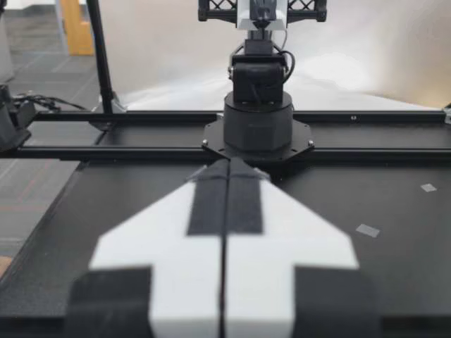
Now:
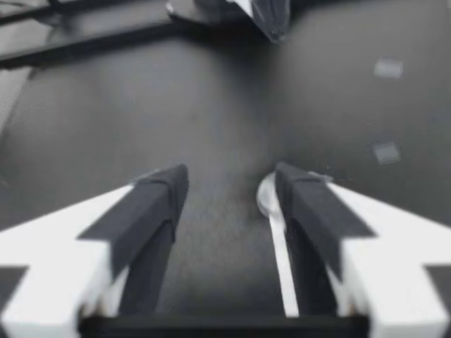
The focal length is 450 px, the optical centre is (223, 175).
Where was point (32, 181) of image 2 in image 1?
[69, 255]
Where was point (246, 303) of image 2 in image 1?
out of view
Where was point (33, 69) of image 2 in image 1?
[80, 163]
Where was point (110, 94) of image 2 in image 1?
[143, 198]
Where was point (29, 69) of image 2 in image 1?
[78, 162]
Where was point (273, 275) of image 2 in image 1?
out of view
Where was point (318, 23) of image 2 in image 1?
[318, 179]
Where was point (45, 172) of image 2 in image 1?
[81, 251]
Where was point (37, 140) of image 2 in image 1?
[78, 223]
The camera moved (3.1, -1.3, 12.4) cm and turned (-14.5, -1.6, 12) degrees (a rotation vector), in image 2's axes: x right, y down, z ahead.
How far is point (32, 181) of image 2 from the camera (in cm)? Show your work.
In image 1: (69, 255)
Lens distortion: small
Corrected for the turn = (69, 255) rotated by (14.5, 1.6, -12) degrees = (94, 169)
Parallax in x = 94 - 32 = 62 px
Pixels from centre = 94 - 223 = -129 px
Depth = (focal length · move right - pixels from centre · move ahead) / parallax = (450 · 3.1 - (-129) · 12.4) / 62 = (1395 - (-1599.6)) / 62 = 2994.6 / 62 = 48.3 cm
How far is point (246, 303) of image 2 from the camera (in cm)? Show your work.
In image 1: out of view, so can't triangulate
Depth ≈ 32.2 cm
